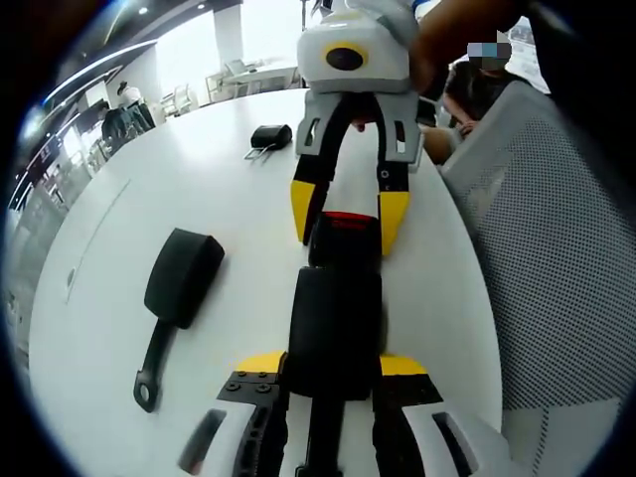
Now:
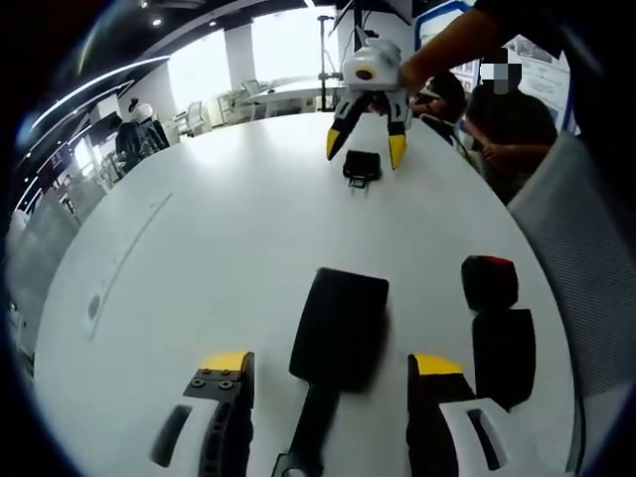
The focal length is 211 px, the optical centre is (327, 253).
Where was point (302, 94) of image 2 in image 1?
[286, 73]
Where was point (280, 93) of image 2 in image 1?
[262, 73]
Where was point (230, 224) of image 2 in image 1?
[158, 199]
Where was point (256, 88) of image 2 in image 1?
[241, 68]
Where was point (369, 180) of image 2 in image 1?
[273, 150]
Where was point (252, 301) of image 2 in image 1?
[152, 256]
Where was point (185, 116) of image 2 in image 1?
[172, 98]
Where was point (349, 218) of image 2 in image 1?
[236, 186]
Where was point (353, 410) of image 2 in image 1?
[184, 343]
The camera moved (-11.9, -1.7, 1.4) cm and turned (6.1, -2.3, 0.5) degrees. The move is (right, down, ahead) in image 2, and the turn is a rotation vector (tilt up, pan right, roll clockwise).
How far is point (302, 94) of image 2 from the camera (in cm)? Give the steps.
Match in image 1: (286, 73)
Lens distortion: too large to triangulate
Depth by eye ≈ 139.2 cm
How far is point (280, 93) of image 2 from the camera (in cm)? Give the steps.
Match in image 1: (262, 73)
Lens distortion: too large to triangulate
Depth by eye ≈ 138.1 cm
